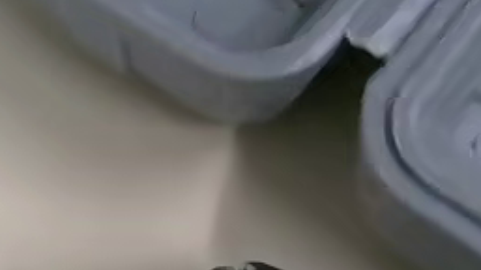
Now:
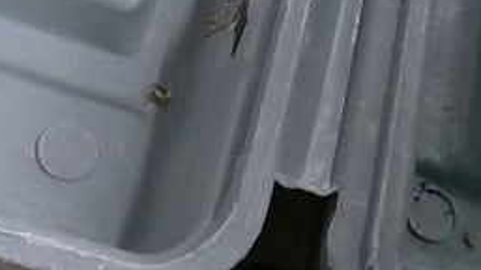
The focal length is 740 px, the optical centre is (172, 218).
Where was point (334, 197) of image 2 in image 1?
moved
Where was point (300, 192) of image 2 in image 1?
moved
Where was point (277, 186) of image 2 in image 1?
moved
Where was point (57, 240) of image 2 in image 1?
moved
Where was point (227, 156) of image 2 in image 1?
moved
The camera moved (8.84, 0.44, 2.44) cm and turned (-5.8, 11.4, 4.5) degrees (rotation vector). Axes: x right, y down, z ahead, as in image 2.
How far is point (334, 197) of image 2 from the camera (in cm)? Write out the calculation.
Same point in image 1: it moved, so can't triangulate
Depth by eye ~ 7.8 cm
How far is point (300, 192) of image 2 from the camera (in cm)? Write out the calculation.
Same point in image 1: it moved, so can't triangulate
Depth by eye ~ 8.0 cm
